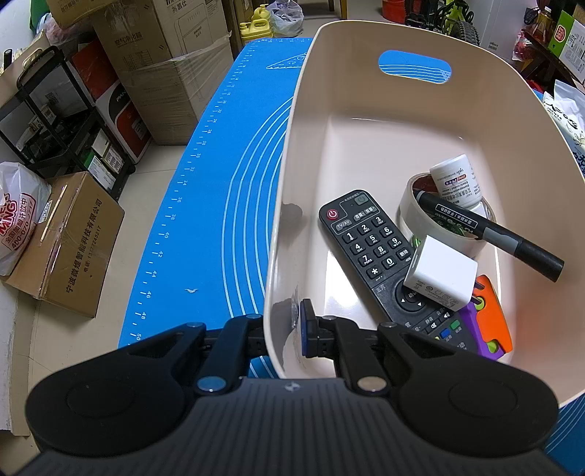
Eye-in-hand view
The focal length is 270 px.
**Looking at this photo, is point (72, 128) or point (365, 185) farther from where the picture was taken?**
Point (72, 128).

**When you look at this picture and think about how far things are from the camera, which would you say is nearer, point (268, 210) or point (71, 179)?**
Point (268, 210).

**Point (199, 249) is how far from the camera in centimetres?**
23.3 cm.

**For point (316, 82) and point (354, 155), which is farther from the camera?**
Point (354, 155).

